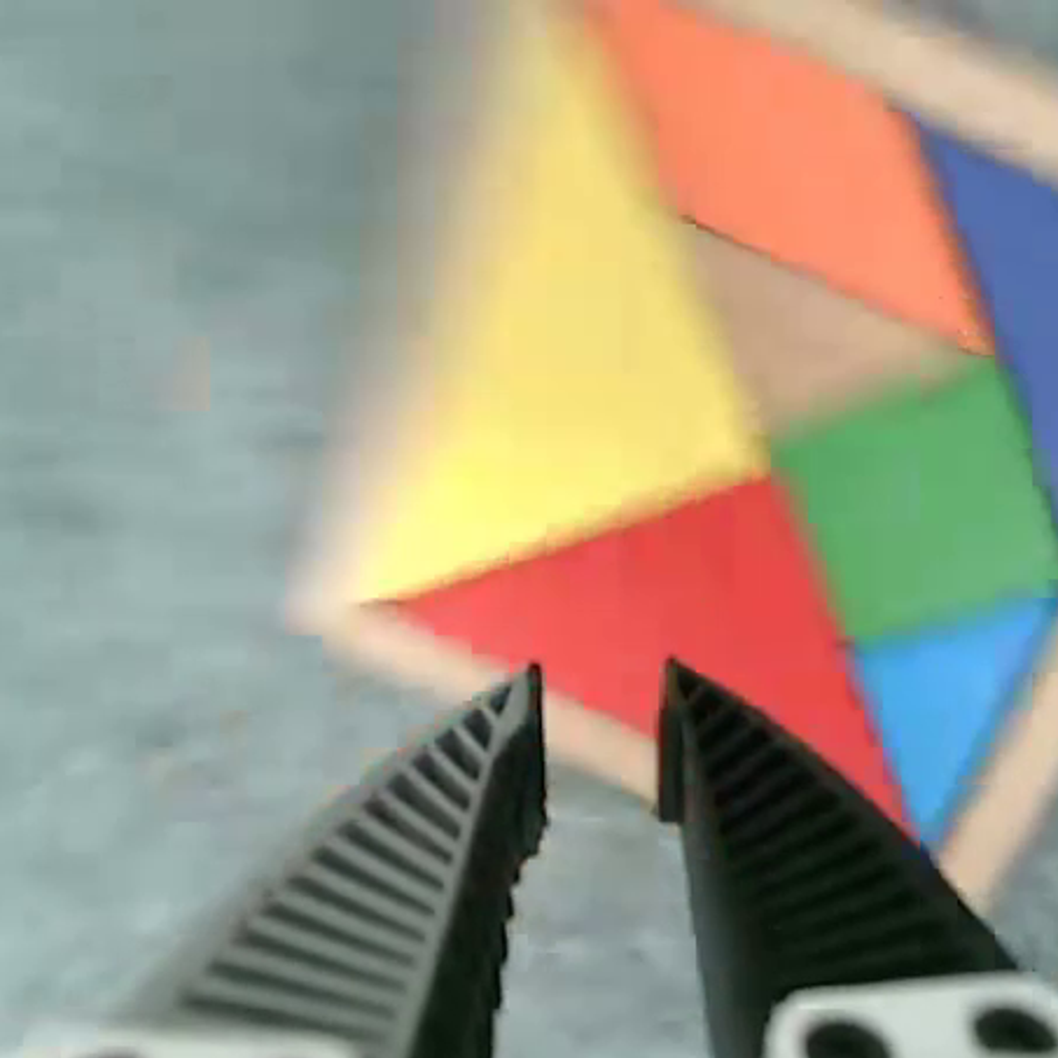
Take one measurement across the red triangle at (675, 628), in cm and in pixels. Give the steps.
True size: about 4.4 cm
Edges: (641, 729), (724, 491)
Size in pixels = sqrt((724 - 641)^2 + (729 - 491)^2) = 252 px
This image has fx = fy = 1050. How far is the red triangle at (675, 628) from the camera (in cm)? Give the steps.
Distance = focal length * true size / size in pixels = 1050 * 4.4 / 252 = 18.3 cm
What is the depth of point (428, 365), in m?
0.173
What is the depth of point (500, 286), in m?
0.168
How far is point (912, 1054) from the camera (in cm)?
7.1
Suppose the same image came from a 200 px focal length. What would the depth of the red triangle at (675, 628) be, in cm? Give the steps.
Distance = focal length * true size / size in pixels = 200 * 4.4 / 252 = 3.5 cm
